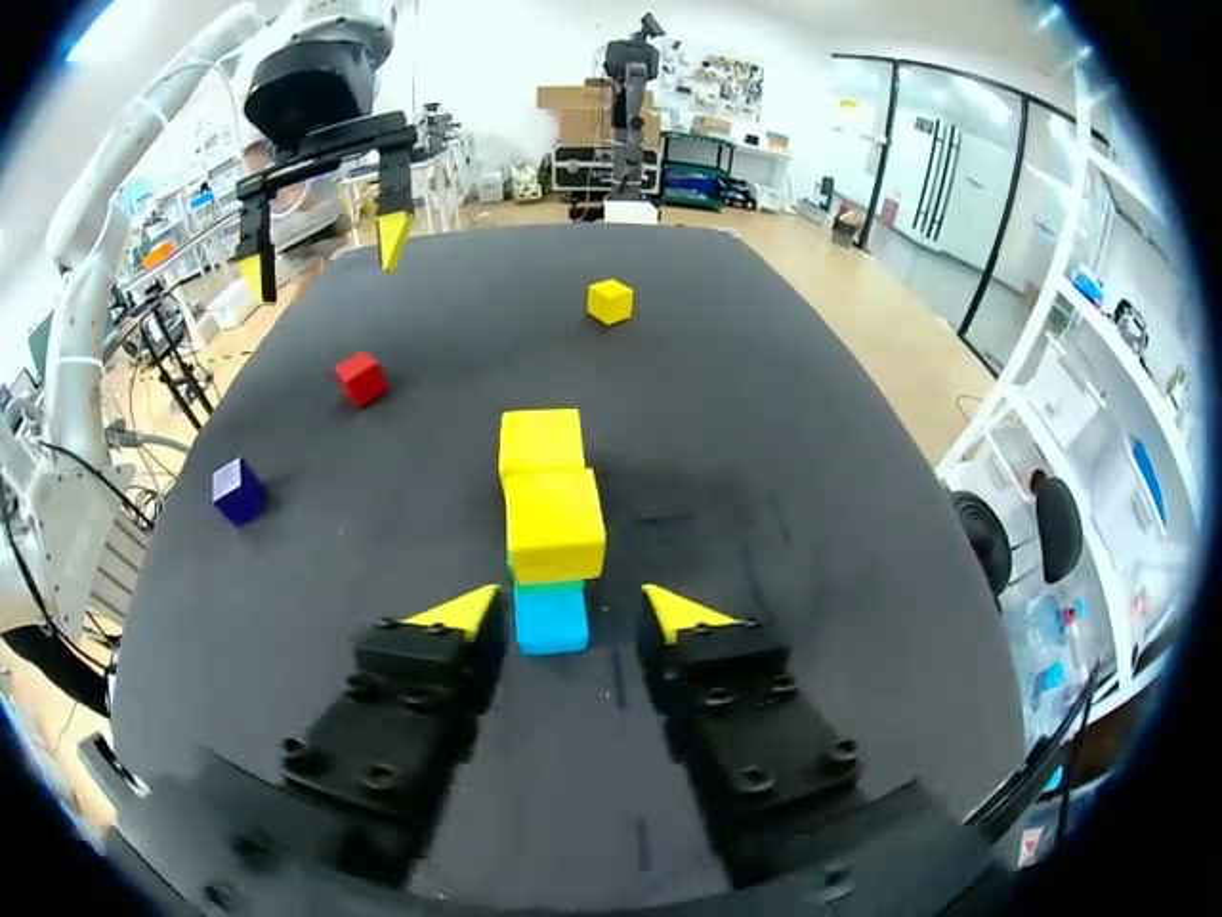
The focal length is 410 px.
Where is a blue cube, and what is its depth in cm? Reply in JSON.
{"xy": [548, 612], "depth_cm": 16.1}
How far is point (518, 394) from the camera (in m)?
0.297
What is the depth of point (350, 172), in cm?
151.3
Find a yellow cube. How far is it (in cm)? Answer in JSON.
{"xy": [554, 514], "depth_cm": 12.6}
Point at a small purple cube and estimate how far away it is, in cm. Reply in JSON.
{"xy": [239, 495], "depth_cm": 19.6}
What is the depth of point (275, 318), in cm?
191.3
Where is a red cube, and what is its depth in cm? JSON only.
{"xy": [363, 377], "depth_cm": 27.5}
